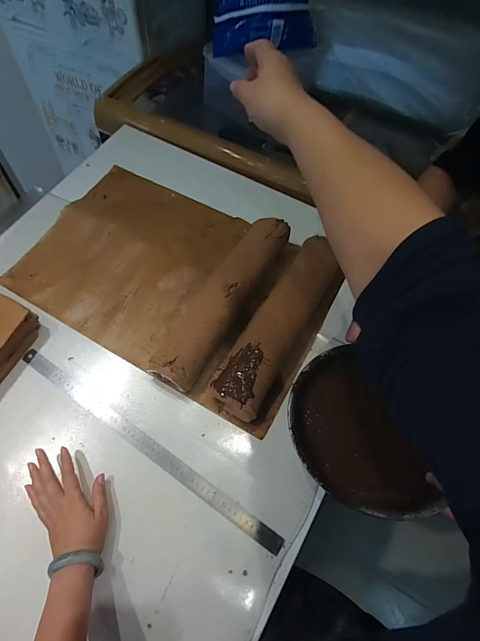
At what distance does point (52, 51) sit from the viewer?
1.166 meters

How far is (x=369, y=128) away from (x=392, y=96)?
0.094m

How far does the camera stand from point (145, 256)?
681 mm

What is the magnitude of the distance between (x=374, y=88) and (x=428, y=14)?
31.9 centimetres

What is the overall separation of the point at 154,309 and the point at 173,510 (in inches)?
14.07

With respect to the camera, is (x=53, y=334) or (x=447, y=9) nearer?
(x=53, y=334)

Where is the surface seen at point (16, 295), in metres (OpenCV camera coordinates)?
(-0.440, -0.044, 0.589)

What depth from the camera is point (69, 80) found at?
1220 millimetres

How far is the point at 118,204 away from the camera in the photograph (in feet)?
2.430

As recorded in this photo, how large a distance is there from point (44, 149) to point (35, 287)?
1.494 meters

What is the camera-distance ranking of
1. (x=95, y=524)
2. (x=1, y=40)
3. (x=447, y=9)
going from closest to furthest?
(x=95, y=524) → (x=447, y=9) → (x=1, y=40)

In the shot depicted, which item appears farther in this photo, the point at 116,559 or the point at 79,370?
the point at 79,370

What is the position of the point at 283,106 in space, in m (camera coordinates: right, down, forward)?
(0.039, -0.214, 0.370)

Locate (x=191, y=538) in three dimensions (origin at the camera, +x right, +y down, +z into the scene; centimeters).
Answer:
(-7.5, 32.5, 44.2)

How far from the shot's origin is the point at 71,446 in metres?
0.476

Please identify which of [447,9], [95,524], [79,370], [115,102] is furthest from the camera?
[447,9]

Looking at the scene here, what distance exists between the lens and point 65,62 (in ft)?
3.843

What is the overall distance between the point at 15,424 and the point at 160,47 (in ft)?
3.857

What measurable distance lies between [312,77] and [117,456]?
96.7 centimetres

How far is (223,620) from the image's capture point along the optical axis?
40.1 centimetres

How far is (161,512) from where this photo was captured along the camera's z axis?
1.483ft

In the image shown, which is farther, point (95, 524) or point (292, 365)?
point (292, 365)

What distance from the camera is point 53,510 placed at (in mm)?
402
